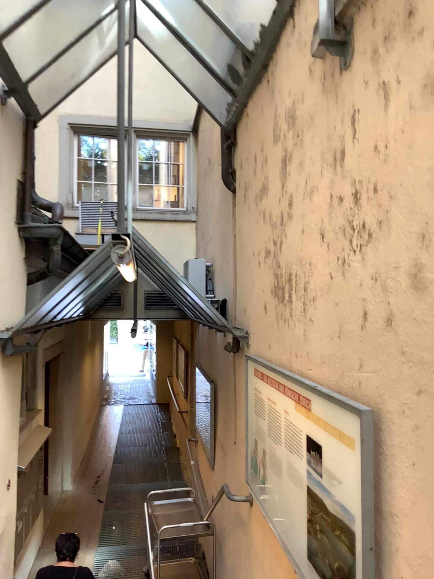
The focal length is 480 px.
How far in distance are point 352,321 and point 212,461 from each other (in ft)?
11.6

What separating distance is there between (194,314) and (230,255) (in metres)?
0.86

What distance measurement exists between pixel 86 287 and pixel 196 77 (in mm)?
2144

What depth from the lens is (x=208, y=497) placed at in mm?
4695

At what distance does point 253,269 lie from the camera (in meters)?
3.40

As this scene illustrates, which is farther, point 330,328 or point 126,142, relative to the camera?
point 330,328

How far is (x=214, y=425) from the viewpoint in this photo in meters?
4.88

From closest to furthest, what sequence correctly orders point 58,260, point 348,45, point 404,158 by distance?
point 404,158, point 348,45, point 58,260

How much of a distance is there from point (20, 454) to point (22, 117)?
2603 millimetres

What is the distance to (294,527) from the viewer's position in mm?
2258

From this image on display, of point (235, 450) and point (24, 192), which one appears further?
point (235, 450)

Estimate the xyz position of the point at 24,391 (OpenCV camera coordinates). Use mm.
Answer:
(-1591, 852, 3982)

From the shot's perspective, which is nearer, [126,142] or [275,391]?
[126,142]

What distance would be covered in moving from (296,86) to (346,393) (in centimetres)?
151

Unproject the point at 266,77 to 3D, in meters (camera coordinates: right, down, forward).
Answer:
(0.30, -1.32, 3.01)

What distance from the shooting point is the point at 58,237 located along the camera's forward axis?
4039 millimetres

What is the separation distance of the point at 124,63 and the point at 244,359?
7.28 ft

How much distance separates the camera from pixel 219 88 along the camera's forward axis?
3646 mm

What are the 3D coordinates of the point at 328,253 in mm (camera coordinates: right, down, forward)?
(455, -143, 2000)

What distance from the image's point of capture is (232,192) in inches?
168

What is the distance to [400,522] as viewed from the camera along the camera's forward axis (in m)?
1.44

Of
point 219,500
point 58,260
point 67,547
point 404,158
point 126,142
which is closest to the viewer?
point 404,158

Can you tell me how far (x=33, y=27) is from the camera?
9.63 ft
